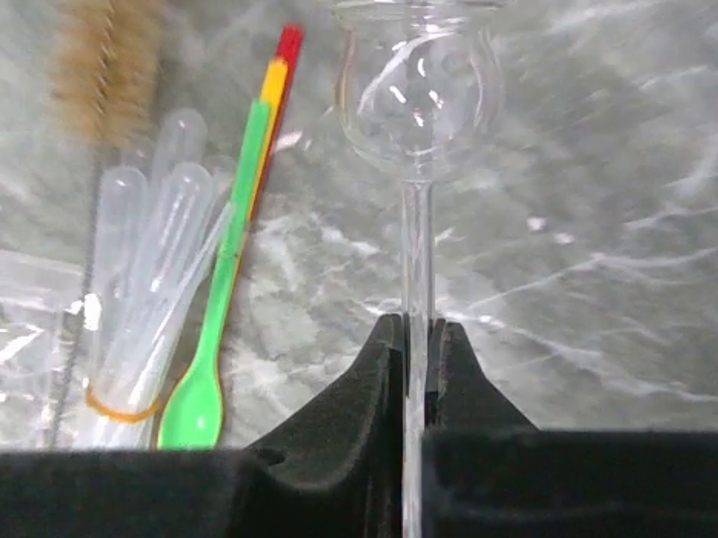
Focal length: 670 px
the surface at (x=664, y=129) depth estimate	8 in.
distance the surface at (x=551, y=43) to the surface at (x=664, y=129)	2 in.
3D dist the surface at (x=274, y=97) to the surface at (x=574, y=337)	5 in.
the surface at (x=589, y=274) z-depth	8 in.
